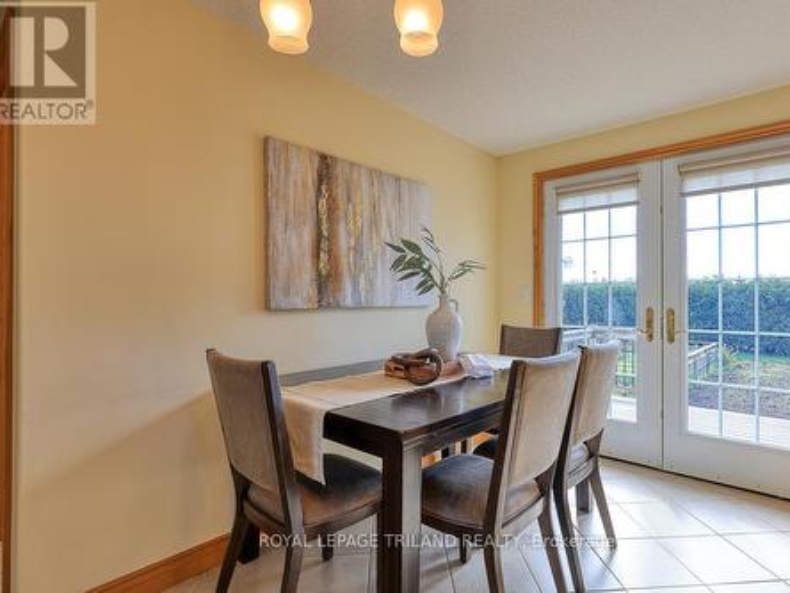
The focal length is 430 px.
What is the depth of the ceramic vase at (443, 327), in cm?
207.4
